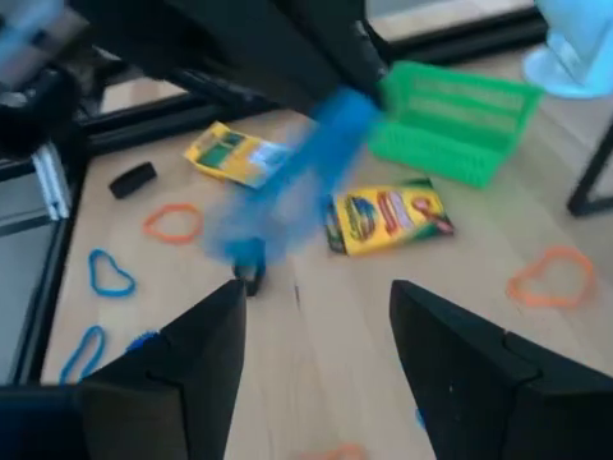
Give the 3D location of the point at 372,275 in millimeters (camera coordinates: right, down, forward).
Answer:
(57, 39, 367)

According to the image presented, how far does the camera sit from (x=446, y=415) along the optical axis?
0.081 meters

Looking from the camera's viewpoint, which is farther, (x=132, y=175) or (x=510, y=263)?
(x=132, y=175)

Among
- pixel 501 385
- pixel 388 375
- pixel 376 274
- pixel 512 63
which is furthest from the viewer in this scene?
pixel 512 63

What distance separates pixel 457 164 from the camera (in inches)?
15.83

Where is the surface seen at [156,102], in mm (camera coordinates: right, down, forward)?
(-209, -177, 567)

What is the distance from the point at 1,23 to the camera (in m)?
0.107

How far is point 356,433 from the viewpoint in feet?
0.939

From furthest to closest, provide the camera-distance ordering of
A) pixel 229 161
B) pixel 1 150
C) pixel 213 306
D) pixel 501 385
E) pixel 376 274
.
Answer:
pixel 229 161, pixel 376 274, pixel 1 150, pixel 213 306, pixel 501 385

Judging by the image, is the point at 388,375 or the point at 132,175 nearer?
the point at 388,375

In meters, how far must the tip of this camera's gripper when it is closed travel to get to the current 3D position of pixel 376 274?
0.265

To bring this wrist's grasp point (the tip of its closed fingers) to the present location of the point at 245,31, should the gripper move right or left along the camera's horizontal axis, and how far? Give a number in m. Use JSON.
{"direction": "left", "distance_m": 0.017}

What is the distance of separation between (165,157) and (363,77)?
482 mm

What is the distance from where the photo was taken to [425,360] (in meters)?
0.088

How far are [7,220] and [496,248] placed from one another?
6.630 ft

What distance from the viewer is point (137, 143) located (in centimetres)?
54.5

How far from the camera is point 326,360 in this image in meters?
0.322

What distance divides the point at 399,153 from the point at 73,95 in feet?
1.141

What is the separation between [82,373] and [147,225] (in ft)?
0.539

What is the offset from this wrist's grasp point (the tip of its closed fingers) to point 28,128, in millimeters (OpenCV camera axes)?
(-98, -52, 24)

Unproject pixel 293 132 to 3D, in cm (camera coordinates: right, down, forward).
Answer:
(-1.7, -12.1, 51.6)

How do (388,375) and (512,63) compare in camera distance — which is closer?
(388,375)

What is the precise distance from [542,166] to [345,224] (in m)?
0.206

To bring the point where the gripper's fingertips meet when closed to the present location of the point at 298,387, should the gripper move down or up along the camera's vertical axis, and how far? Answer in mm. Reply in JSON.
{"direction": "down", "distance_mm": 100}

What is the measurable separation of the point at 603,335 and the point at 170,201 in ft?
1.361

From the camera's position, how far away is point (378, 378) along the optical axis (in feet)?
1.011

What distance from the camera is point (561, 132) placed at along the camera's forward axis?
17.73 inches
